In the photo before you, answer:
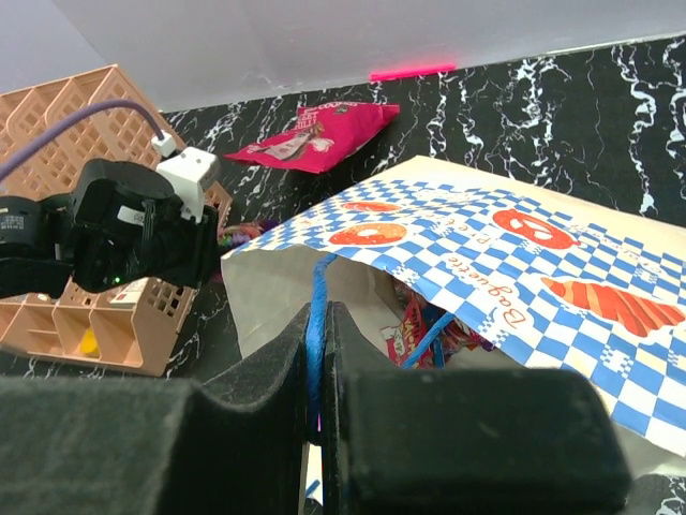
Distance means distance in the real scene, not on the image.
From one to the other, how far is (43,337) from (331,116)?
56.0cm

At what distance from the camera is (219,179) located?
78.5cm

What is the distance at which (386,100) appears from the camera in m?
0.743

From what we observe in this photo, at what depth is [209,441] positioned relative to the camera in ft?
0.137

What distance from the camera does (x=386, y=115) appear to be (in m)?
0.683

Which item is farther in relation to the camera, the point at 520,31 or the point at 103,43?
the point at 103,43

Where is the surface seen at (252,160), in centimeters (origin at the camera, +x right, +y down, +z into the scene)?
(-12.6, -13.9, 58.1)

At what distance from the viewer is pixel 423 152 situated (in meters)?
0.644

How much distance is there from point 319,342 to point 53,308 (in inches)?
25.49

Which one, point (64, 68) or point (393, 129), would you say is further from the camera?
point (64, 68)

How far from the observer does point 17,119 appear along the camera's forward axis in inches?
22.14

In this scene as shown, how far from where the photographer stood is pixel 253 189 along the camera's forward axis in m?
0.737

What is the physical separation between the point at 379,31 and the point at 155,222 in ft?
1.820

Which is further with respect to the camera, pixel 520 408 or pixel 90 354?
pixel 90 354

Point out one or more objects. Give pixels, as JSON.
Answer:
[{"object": "bag", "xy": [515, 268]}, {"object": "blue cord", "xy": [317, 277]}]

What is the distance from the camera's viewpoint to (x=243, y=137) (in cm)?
83.1

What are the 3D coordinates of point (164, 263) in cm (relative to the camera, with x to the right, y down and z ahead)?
(-18.1, 0.2, 42.5)

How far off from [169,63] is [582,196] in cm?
85.1
